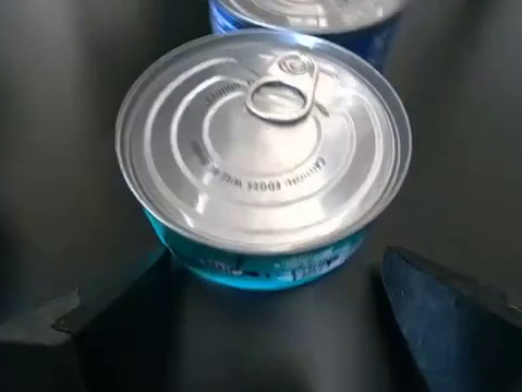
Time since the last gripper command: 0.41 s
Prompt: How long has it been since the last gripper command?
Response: 0.41 s

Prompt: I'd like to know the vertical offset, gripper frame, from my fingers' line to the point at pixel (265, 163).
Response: 3.4 cm up

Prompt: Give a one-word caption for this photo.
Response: Cans

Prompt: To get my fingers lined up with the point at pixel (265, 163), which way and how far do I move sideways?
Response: 0.5 cm to the left

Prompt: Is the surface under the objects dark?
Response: Yes, it's dark.

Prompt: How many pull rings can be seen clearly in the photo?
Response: Just one

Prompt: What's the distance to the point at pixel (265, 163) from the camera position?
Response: 8.8 cm

